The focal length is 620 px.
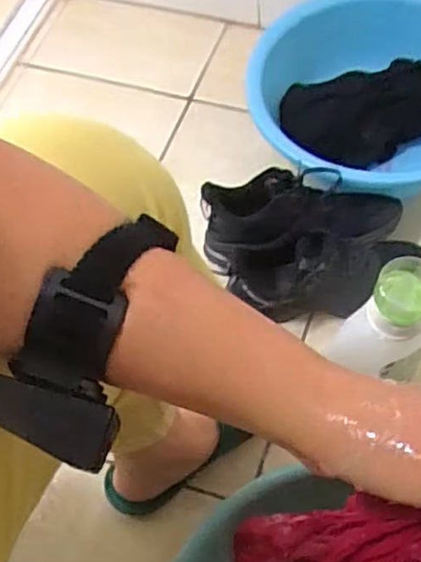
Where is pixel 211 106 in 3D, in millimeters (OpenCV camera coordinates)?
(5, -295, 1132)

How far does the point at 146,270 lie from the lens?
0.28 meters

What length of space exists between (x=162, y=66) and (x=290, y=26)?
0.987ft

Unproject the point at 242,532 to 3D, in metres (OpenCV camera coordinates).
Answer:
(0.029, 0.232, 0.544)

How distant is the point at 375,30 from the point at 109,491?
78.7 centimetres

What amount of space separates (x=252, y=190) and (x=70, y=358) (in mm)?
622

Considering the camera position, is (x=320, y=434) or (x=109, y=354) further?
(x=109, y=354)

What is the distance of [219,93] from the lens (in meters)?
1.13

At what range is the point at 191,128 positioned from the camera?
1118 mm

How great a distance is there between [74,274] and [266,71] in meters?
0.86

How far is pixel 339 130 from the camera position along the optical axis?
1005 mm

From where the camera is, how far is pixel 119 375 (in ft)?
0.92

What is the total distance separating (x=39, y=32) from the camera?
133.0cm

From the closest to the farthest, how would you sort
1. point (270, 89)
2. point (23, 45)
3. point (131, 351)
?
1. point (131, 351)
2. point (270, 89)
3. point (23, 45)

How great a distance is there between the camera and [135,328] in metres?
0.27

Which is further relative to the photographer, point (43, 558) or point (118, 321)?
point (43, 558)

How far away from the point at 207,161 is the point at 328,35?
10.68 inches

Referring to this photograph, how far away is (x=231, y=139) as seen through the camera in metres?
1.10

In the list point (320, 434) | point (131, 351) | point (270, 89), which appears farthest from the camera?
point (270, 89)

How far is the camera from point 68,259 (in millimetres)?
270

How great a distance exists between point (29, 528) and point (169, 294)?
1.980 feet

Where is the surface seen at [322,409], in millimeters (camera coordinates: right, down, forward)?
(45, 52, 243)

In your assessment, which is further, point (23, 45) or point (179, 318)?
point (23, 45)
